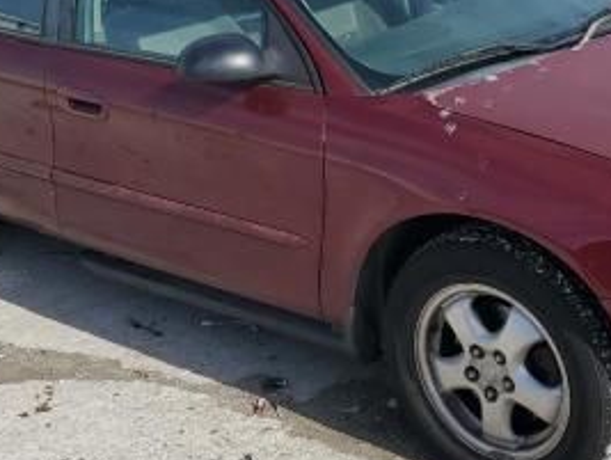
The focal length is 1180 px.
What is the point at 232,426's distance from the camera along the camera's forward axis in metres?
3.51

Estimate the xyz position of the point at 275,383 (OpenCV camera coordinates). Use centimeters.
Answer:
(-9, 48, 373)

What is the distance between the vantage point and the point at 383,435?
11.1 feet

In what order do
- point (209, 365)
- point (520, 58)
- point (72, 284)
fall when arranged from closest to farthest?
1. point (520, 58)
2. point (209, 365)
3. point (72, 284)

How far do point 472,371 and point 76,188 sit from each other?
5.29ft

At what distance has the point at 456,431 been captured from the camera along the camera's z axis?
3.11 meters

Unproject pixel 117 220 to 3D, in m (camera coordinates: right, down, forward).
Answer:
(-0.61, -0.03, 3.88)

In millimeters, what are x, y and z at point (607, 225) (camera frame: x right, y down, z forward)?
(685, -10, 2622)

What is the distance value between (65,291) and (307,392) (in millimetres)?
1326

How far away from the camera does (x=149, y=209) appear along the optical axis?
12.3ft

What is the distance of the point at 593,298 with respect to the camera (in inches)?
108

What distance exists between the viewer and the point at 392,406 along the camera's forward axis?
3538 millimetres

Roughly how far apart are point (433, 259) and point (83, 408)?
1334 mm

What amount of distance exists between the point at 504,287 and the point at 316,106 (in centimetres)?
75

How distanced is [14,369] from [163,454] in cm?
84

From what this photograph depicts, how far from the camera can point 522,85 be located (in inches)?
120

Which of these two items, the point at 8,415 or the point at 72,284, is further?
the point at 72,284

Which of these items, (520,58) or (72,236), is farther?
(72,236)

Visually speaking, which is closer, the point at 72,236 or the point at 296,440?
the point at 296,440

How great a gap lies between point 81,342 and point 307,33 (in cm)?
150

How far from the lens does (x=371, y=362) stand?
11.9 feet

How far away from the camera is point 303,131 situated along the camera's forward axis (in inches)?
127

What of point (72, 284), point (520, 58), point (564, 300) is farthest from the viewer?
point (72, 284)
